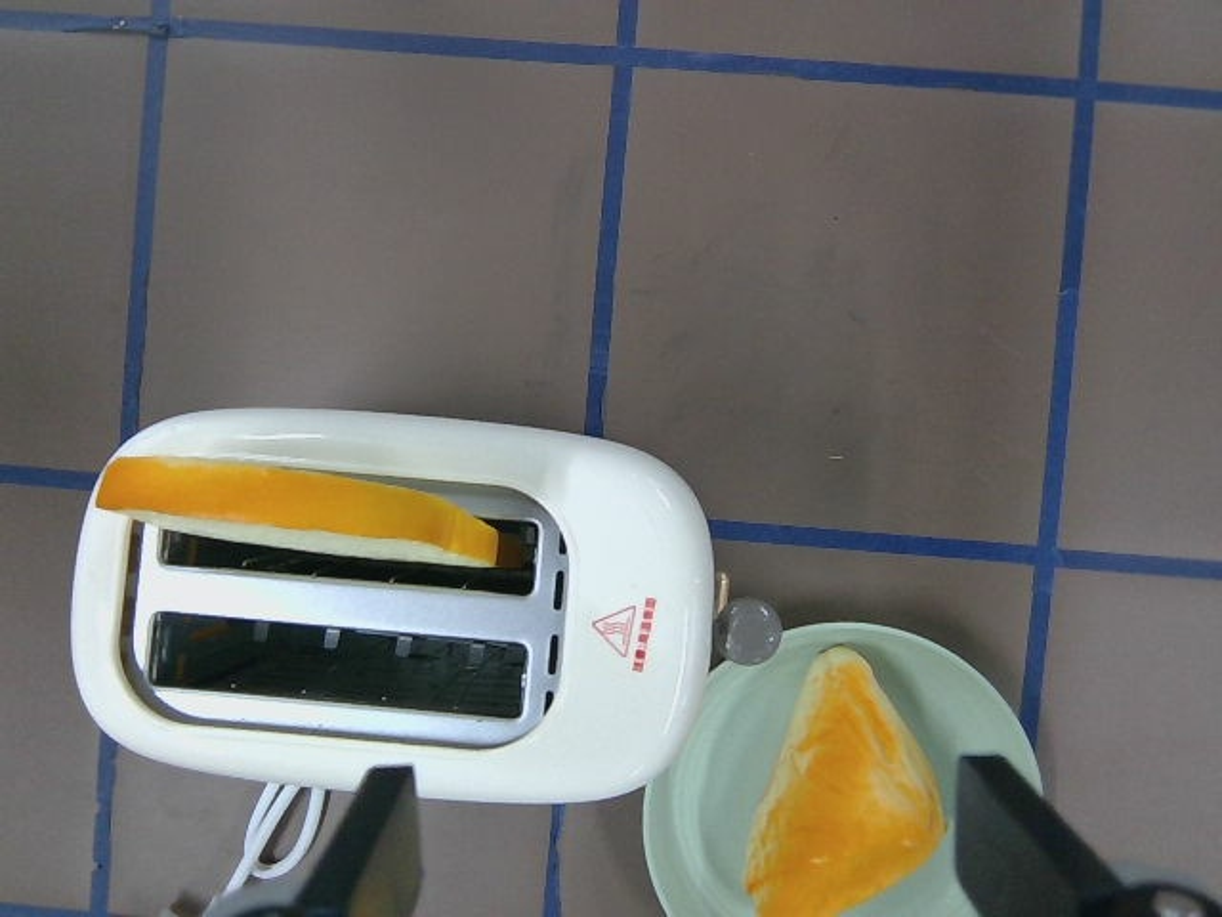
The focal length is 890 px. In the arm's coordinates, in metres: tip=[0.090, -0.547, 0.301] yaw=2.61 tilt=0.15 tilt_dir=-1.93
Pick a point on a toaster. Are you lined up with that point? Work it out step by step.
Toaster: at (537, 677)
Where the gripper would land: (663, 644)
Error right in the image: about -0.043 m
Error up in the image: about -0.011 m
Image right, in the arm's axes = (cos(yaw), sin(yaw)) = (cos(2.61), sin(2.61)) = (-0.862, 0.507)
Image up, in the arm's axes = (-sin(yaw), cos(yaw)) = (-0.507, -0.862)
Move = error right * image right + error up * image up = -0.043 * (-0.862, 0.507) + (-0.011) * (-0.507, -0.862) = (0.043, -0.012) m
Goal = tip + move = (0.090, -0.547) + (0.043, -0.012) = (0.133, -0.559) m
Length of the move = sqrt(0.043^2 + (-0.012)^2) = 0.045 m
Lined up (within 0.02 m)? 0.045 >= 0.02, so no
